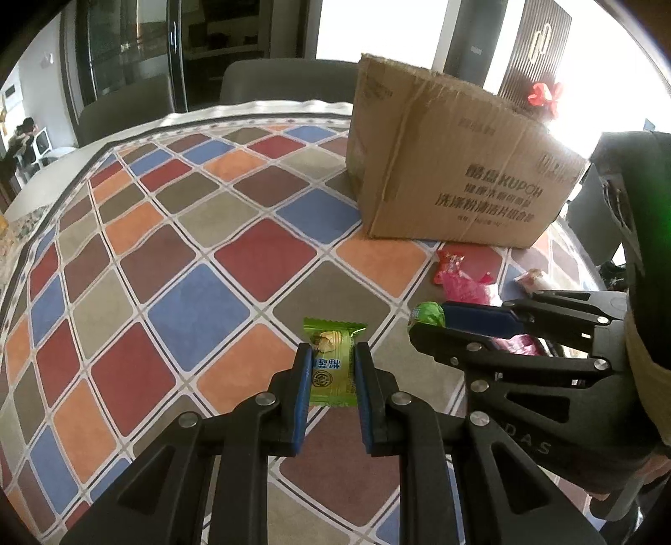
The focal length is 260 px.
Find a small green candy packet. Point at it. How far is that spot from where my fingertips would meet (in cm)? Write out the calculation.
Where the fingertips would meet: pixel (332, 352), depth: about 13.1 cm
Small green candy packet: pixel (331, 339), depth: about 11.6 cm
Forward = object depth - fingertip depth = 11.6 - 13.1 = -1.5 cm
Right of the fingertips: about 0.0 cm
Down from the fingertips: about -1.0 cm
Total distance = sqrt(forward^2 + right^2 + down^2) = sqrt((-1.5)^2 + 0.0^2 + (-1.0)^2) = 1.8 cm
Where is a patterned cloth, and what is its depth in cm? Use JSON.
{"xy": [171, 281], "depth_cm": 18.8}
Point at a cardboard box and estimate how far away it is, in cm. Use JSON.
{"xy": [443, 159], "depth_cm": 16.2}
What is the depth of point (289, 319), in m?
0.182
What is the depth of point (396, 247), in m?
0.234
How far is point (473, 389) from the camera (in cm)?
8.1
